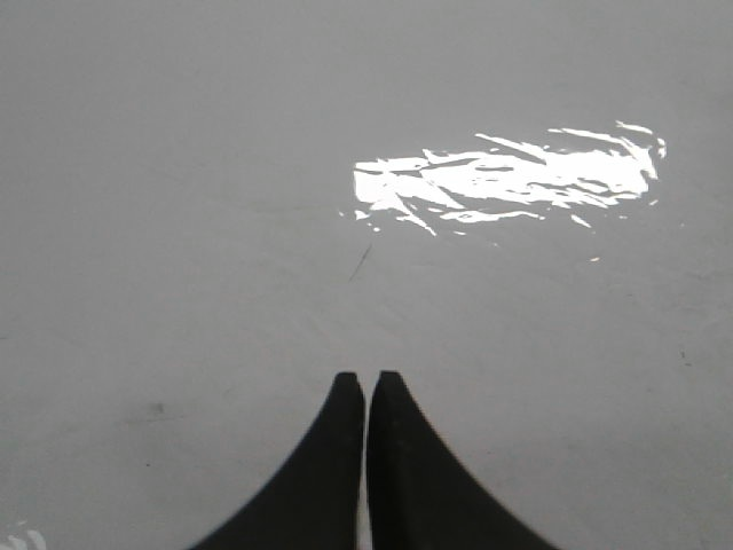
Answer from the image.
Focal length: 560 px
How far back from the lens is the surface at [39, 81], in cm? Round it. 24 centimeters
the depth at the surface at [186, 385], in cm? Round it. 20 centimeters
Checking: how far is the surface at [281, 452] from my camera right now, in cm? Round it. 19 centimeters
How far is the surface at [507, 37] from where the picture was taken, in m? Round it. 0.26 meters
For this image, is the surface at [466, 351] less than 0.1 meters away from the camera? no
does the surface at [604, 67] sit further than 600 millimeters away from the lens no
